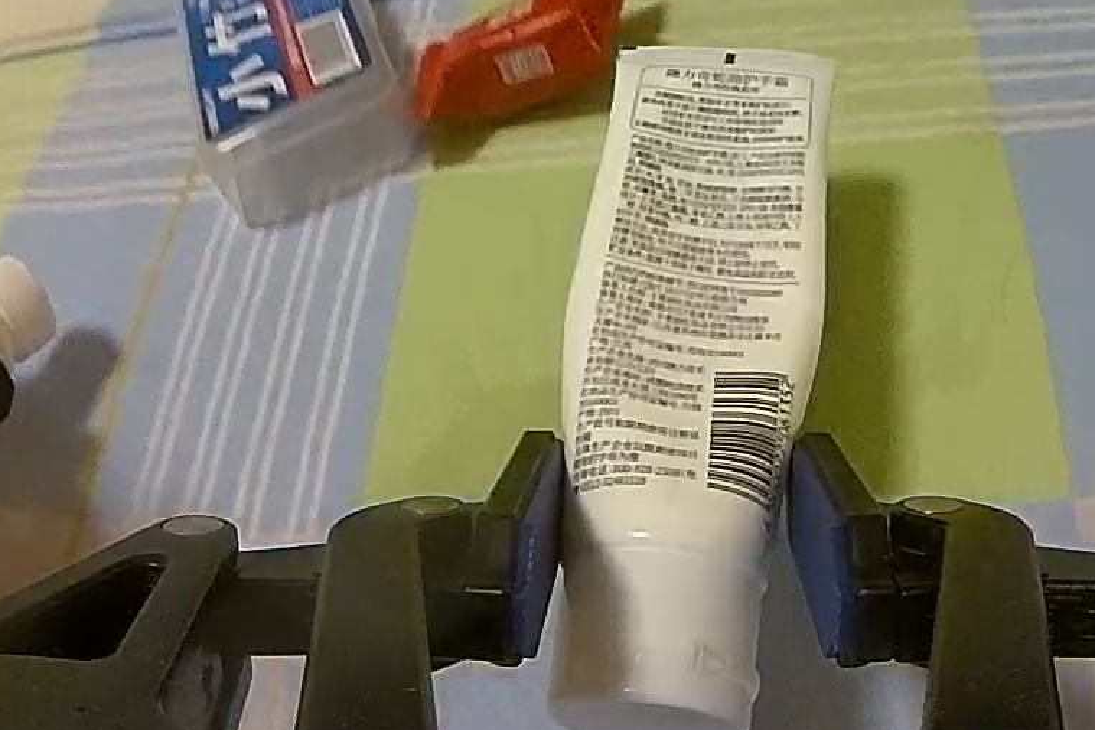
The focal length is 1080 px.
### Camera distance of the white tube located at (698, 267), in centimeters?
16.3

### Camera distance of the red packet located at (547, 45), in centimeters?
26.8

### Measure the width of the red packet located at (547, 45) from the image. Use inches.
1.1

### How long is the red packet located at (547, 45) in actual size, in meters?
0.058

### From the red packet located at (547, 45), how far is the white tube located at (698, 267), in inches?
4.8

